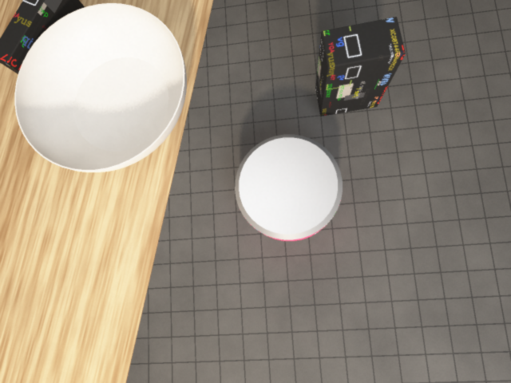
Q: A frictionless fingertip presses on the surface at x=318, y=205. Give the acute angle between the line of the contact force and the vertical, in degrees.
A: 0
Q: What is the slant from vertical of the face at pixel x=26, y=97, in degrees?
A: 16
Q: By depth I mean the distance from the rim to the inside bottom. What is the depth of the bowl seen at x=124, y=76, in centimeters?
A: 4.0
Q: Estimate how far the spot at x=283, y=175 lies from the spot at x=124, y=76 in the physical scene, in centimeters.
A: 19.2
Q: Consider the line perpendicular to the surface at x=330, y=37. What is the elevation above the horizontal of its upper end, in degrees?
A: 90
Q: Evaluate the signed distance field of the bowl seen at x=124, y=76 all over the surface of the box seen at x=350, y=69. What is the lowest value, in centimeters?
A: 10.9
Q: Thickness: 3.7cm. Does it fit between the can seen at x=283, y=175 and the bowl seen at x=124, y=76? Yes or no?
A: Yes
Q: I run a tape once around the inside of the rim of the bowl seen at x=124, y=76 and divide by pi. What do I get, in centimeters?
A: 15.1
